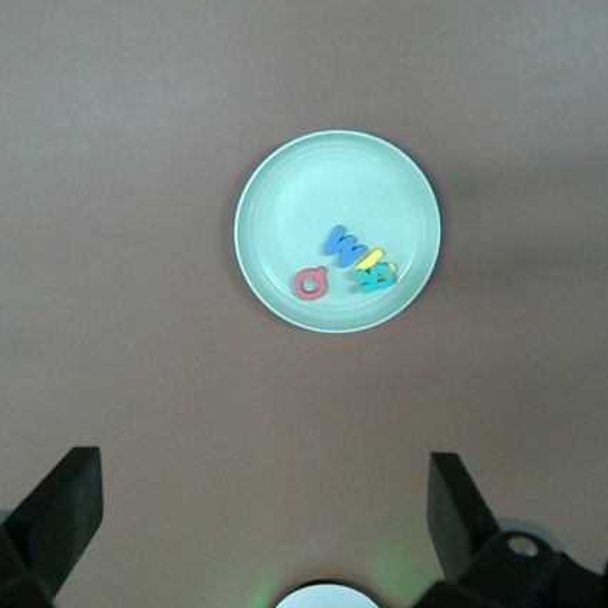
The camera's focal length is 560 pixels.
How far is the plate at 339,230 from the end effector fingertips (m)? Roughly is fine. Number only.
0.41
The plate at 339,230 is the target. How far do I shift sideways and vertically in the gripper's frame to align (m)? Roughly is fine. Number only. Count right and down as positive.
0.05, -0.07
